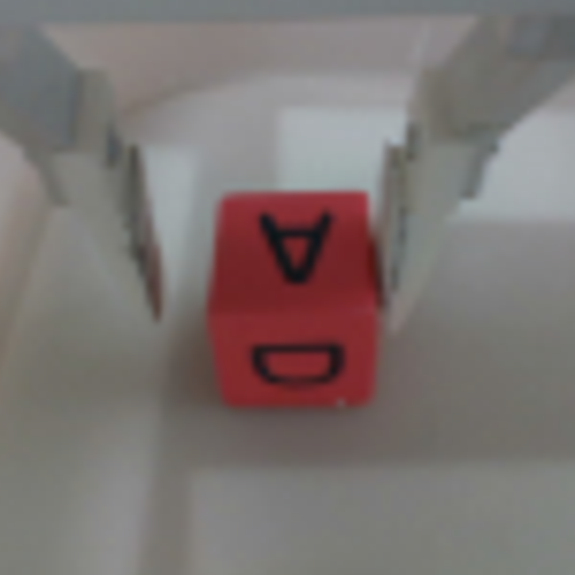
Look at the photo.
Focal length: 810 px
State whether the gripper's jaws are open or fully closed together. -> Open, with a gap between them
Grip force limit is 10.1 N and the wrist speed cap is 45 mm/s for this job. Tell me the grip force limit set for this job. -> The grip force limit is 10.1 N.
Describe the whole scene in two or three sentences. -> A red cube marked with black letters sits on a pale surface between the two jaws of a gripper. Soft shadows and brighter patches of light fall across the surface around it.
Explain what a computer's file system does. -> A file system organizes how data is stored, named and retrieved on a storage device.
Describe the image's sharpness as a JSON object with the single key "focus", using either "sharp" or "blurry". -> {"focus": "blurry"}
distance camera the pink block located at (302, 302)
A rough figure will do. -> 0.17 metres
